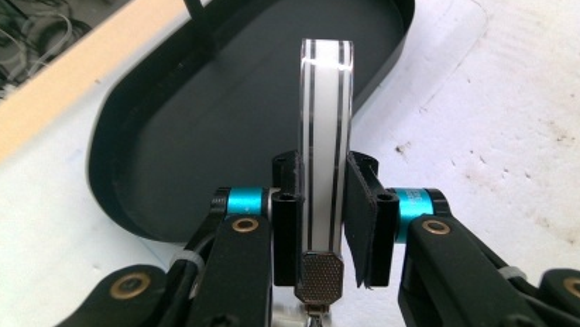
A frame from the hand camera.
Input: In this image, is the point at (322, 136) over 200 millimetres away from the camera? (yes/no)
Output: No.
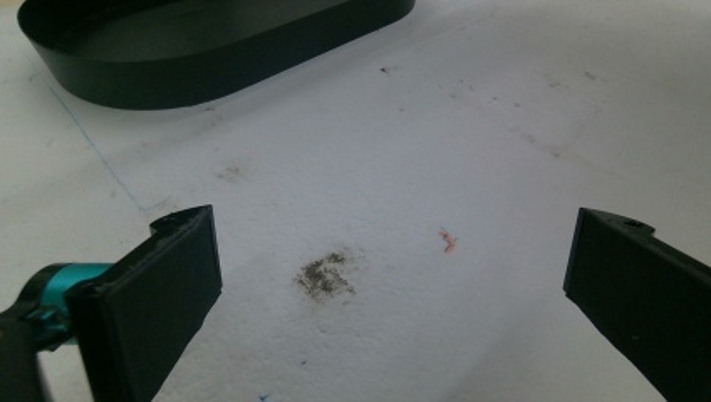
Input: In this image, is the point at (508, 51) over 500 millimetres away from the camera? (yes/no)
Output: No.
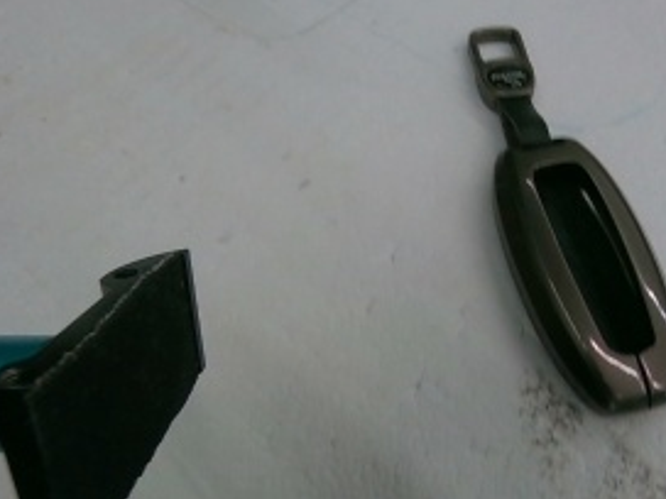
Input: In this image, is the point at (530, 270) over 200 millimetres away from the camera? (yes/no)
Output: No.
